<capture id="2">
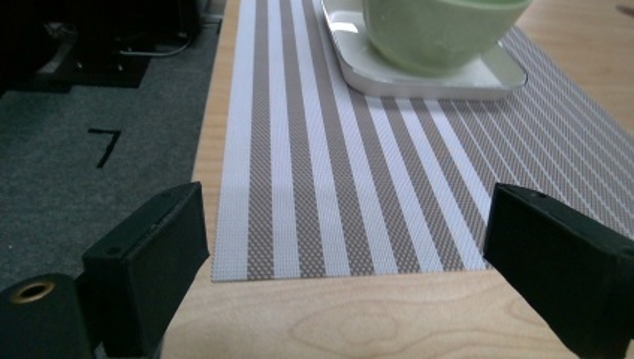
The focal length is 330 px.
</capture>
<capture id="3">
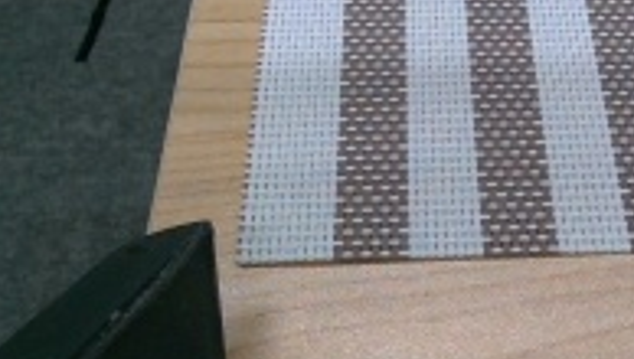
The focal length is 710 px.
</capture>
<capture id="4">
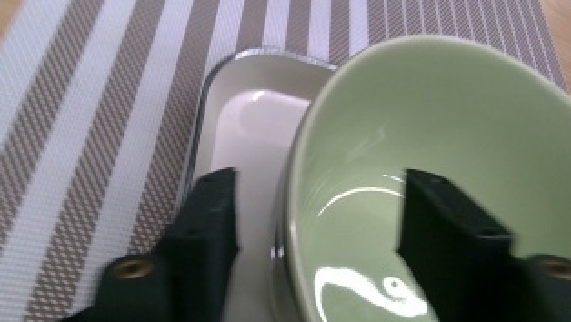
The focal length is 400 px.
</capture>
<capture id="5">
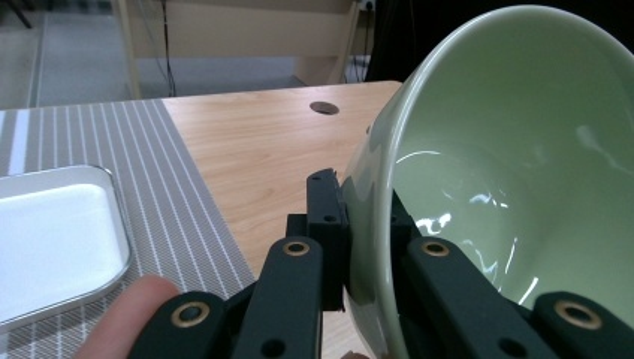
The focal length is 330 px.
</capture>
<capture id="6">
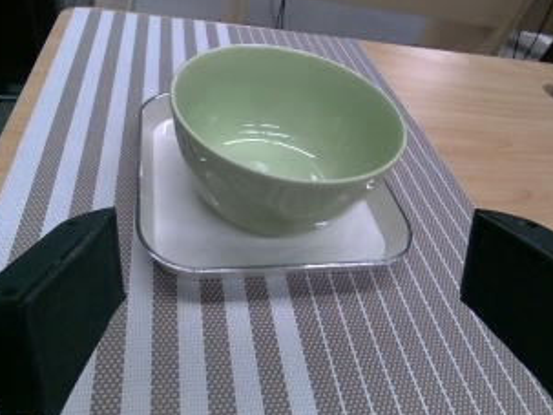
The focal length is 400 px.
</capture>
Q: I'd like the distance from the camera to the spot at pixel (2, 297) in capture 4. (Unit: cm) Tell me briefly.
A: It's about 10.8cm away.
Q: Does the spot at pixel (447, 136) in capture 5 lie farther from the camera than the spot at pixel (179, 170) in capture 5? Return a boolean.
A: false
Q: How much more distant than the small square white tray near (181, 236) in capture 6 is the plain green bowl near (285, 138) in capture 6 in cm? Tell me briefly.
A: The plain green bowl near (285, 138) in capture 6 is farther by 5.4cm.
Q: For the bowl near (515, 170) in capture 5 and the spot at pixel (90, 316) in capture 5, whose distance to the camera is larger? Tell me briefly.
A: The spot at pixel (90, 316) in capture 5 sits farther back.
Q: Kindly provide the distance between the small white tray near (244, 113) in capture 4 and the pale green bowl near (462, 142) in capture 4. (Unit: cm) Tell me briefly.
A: ~8.4cm
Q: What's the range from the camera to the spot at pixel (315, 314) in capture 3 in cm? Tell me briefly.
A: Around 10.4cm.
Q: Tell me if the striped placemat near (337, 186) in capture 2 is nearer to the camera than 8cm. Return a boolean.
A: false
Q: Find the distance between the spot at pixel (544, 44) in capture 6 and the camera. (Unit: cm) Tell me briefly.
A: I'd estimate 172.4cm.
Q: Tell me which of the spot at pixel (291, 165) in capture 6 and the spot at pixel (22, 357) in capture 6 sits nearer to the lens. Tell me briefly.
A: I'd say the spot at pixel (22, 357) in capture 6.
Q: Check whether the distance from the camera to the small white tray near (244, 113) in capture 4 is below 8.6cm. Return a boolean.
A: false
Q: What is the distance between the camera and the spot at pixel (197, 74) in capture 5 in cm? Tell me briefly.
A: The camera is 205.1cm from the spot at pixel (197, 74) in capture 5.
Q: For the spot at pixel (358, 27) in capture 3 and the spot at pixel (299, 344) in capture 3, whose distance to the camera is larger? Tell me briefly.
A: The spot at pixel (358, 27) in capture 3.
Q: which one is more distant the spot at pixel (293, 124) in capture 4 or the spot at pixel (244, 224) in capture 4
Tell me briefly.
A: The more distant is the spot at pixel (293, 124) in capture 4.
